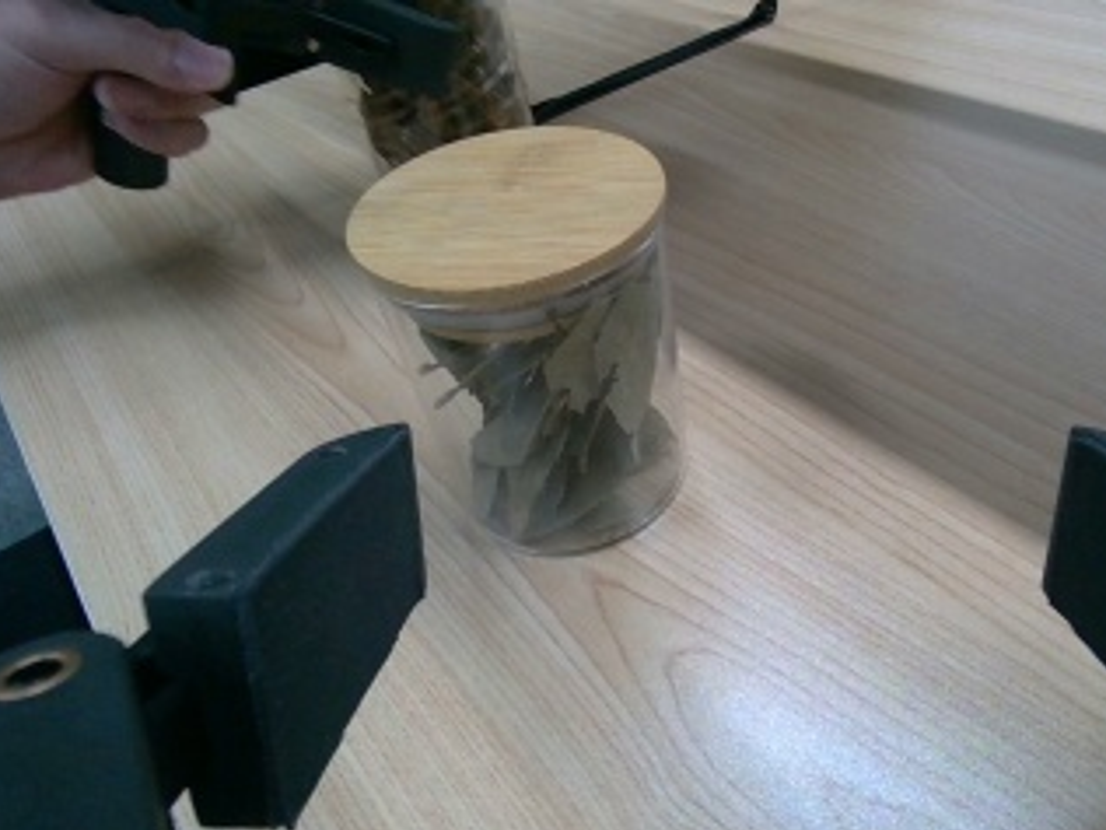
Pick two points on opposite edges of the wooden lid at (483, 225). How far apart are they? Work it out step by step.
Real span ≈ 6.3 cm
Endpoints: (366, 265), (658, 167)
Span in the image = √((658 - 366)² + (265 - 167)²) = 308 px
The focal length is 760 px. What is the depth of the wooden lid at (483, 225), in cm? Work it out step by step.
Distance from the camera = focal length × real span / span in the image = 760 × 6.3 / 308 = 15.5 cm
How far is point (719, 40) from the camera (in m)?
0.45
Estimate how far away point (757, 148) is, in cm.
34.9
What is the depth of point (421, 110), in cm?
26.8
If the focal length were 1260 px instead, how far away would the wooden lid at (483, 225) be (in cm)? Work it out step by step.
Distance from the camera = focal length × real span / span in the image = 1260 × 6.3 / 308 = 25.8 cm
